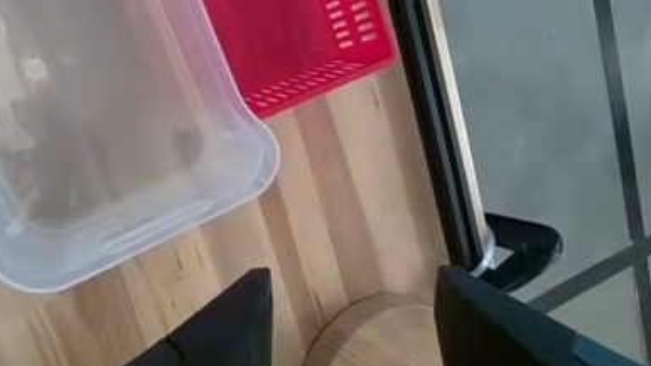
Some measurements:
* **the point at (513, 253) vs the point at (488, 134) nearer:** The point at (513, 253)
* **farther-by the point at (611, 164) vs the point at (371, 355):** 48.8 inches
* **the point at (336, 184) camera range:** 16.0 inches
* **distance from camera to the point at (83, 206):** 12.9 inches
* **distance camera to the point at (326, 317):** 16.2 inches
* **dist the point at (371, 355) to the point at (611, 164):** 58.5 inches
